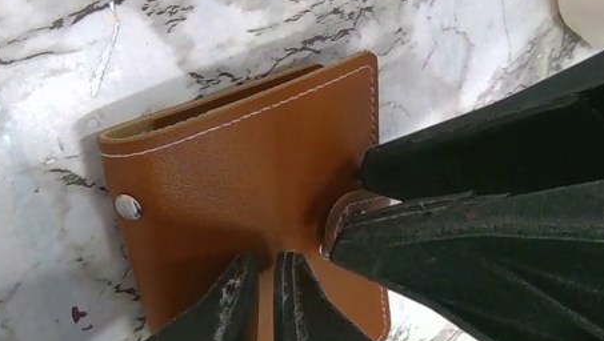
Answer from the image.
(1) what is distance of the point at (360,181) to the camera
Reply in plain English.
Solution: From the lens, the point at (360,181) is about 6.7 in away.
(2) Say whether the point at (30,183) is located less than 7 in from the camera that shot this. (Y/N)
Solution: Y
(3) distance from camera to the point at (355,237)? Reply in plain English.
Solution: The photo places the point at (355,237) at a depth of 5.5 in.
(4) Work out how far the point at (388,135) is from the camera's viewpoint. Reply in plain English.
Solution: The camera is separated from the point at (388,135) by 8.0 in.
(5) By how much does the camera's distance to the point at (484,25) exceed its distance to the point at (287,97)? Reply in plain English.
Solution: Behind the point at (287,97), at a greater camera distance, sits the point at (484,25), by 3.3 in.
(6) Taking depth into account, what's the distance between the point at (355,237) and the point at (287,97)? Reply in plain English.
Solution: Between the point at (355,237) and the point at (287,97), the distance is 1.5 in.
